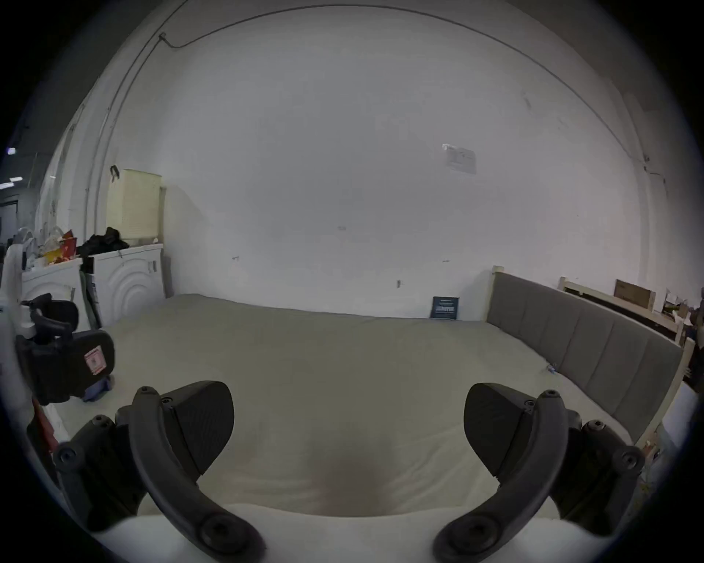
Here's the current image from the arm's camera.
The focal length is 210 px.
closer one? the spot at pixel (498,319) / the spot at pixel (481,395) The spot at pixel (481,395)
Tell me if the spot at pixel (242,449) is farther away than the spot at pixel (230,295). Nope
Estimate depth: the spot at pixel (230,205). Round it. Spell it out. One hundred six centimetres
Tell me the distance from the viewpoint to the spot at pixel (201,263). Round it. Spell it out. One hundred thirteen centimetres
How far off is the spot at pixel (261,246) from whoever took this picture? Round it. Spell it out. One hundred eleven centimetres
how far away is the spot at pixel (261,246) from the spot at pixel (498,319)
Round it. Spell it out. One hundred thirty-nine centimetres
